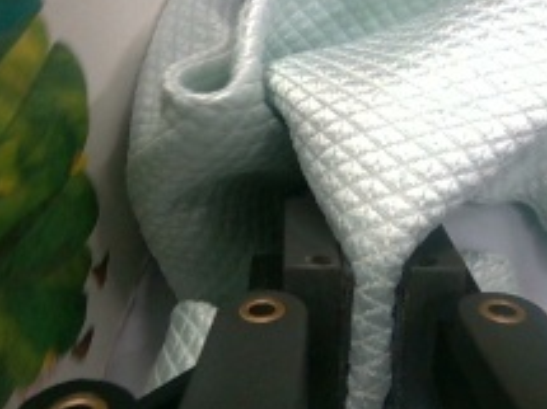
Operator: Of point column 533, row 229 and point column 365, row 140, which sits deeper in the scene?
Robot: Of point column 533, row 229 and point column 365, row 140, the one sitting further away is point column 533, row 229.
